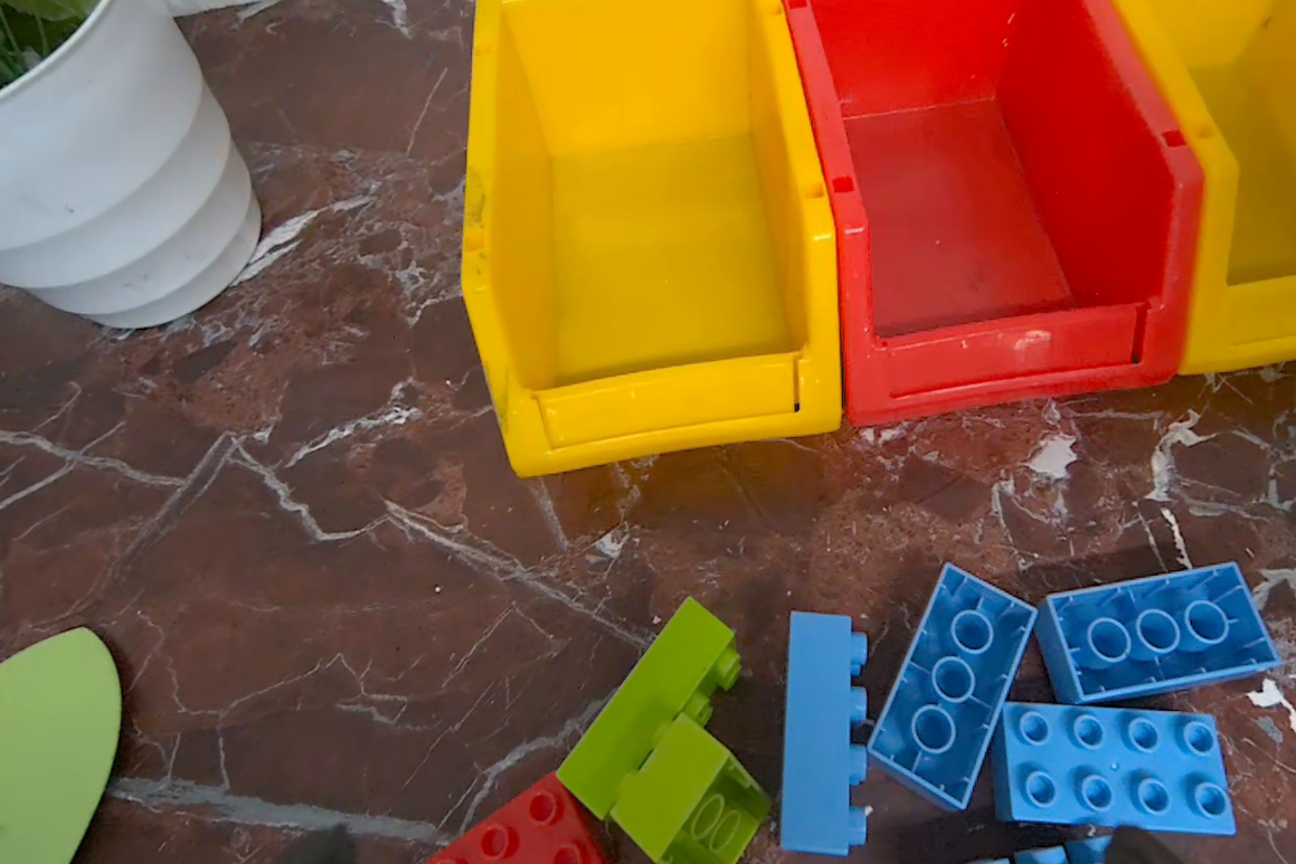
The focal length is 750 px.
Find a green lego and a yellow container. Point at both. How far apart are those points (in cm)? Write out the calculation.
Green lego: pixel (687, 666), depth ≈ 23.4 cm
Yellow container: pixel (650, 275), depth ≈ 33.5 cm
Difference in the image plane ≈ 13.7 cm
Depth difference = 33.5 - 23.4 = 10.1 cm
Total distance = sqrt(difference in the image plane^2 + depth difference^2) = sqrt(13.7^2 + 10.1^2) = 17.0 cm
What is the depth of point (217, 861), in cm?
24.6
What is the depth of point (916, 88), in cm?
36.1
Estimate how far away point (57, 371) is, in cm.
33.3
